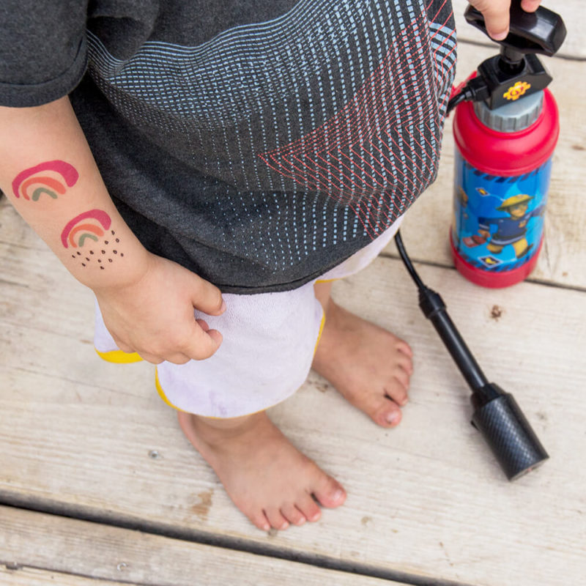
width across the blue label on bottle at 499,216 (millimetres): 94
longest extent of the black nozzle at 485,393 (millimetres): 265
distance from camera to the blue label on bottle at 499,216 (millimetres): 998
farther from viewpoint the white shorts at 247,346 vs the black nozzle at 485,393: black nozzle
